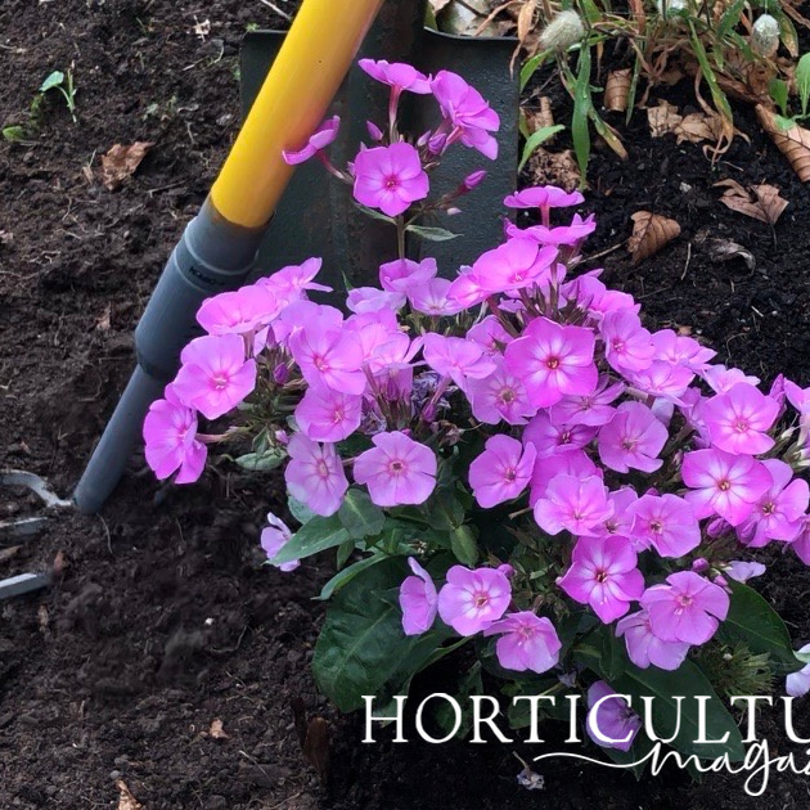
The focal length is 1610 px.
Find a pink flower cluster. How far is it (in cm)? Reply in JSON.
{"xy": [514, 422], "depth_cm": 72.0}
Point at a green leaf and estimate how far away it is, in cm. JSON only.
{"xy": [667, 701], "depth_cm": 77.8}
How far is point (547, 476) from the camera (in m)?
0.717
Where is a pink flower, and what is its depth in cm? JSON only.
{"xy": [172, 439], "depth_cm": 71.9}
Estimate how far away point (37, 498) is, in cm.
104.8
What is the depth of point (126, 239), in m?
1.140
